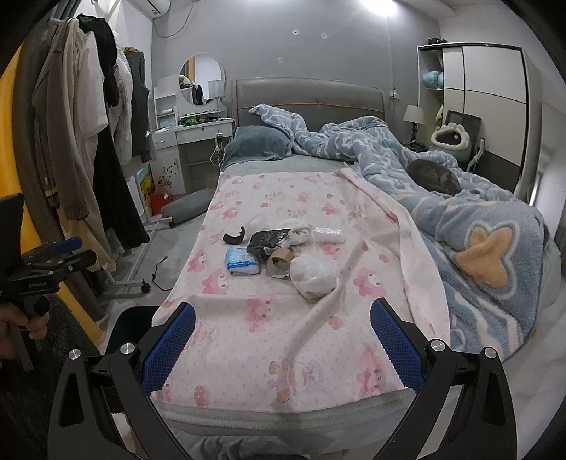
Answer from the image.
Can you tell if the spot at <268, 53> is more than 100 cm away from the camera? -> yep
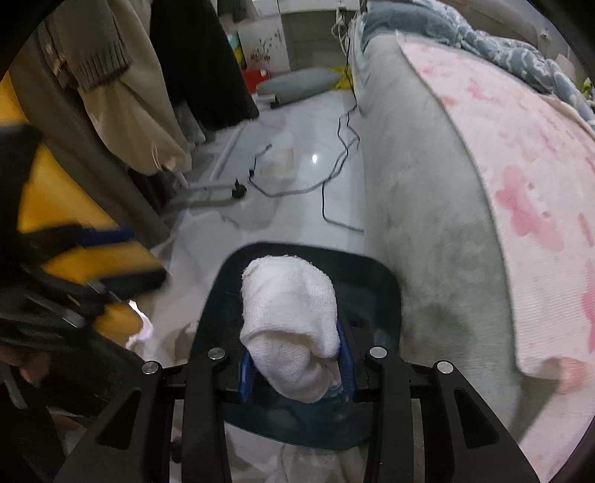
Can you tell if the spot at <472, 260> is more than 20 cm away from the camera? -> nope
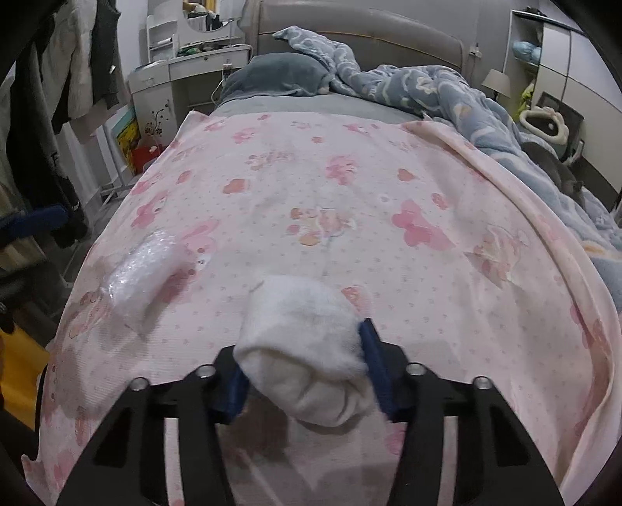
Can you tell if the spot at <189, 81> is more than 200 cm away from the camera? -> nope
